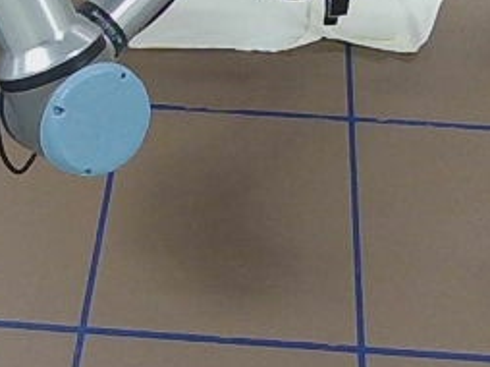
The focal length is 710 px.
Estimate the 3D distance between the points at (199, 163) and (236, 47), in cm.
26.2
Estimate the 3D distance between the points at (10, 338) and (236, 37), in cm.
65.7
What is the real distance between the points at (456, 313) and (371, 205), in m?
0.20
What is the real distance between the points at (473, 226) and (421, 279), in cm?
13.0
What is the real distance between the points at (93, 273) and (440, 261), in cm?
52.7
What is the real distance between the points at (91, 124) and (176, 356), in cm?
44.9
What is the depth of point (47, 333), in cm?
101.8
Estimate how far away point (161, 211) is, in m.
1.13
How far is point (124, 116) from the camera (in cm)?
71.6
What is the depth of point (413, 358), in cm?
99.9
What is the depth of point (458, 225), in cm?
112.0
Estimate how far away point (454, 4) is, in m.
1.40
